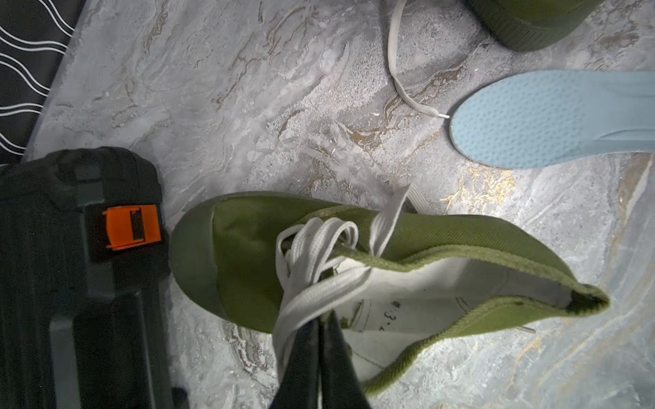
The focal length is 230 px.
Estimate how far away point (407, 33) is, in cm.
23.1
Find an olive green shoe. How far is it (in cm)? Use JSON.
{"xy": [528, 24], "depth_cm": 18.7}
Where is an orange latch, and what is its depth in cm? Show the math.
Position in the image: (133, 222)
Edges: (128, 206), (134, 246)
Apparent span = sqrt((134 - 128)^2 + (246 - 206)^2) = 40 px
True span: about 3.5 cm
Distance = focal length * true span / apparent span = 230 * 3.5 / 40 = 20.1 cm
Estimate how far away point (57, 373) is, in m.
0.18
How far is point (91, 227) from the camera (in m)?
0.18
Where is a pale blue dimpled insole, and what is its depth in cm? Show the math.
Position in the image: (542, 118)
Edges: (551, 70), (554, 163)
Apparent span = sqrt((554 - 551)^2 + (163 - 70)^2) = 93 px
True span: about 8.0 cm
Distance = focal length * true span / apparent span = 230 * 8.0 / 93 = 19.8 cm
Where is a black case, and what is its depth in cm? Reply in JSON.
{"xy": [83, 348], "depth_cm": 19.1}
